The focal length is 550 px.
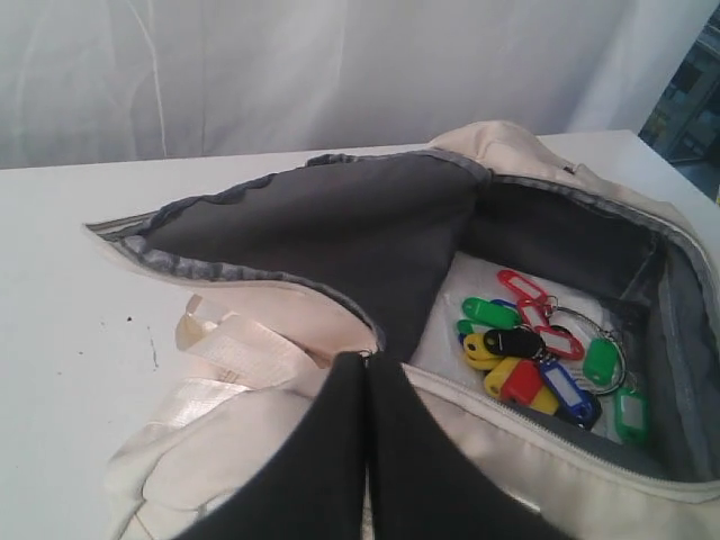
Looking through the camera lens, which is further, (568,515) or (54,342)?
(54,342)

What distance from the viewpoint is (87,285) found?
0.495 m

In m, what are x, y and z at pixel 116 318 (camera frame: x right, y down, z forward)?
(-0.206, 0.063, 0.474)

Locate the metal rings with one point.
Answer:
[577,321]

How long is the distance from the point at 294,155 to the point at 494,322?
0.379 meters

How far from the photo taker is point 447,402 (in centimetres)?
25.8

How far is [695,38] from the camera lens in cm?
92.8

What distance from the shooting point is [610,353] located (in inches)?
17.23

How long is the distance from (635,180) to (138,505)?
79.9cm

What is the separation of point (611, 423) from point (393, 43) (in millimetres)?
500

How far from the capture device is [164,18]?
0.575 meters

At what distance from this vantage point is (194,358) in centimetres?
37.6

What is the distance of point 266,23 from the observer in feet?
2.023

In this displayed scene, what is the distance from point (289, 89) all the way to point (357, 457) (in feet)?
2.122

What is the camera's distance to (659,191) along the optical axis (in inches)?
32.50

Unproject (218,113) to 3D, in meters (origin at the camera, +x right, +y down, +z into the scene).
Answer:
(-0.168, -0.159, 0.669)

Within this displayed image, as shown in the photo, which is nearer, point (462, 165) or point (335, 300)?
point (335, 300)

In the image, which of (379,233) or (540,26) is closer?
(379,233)
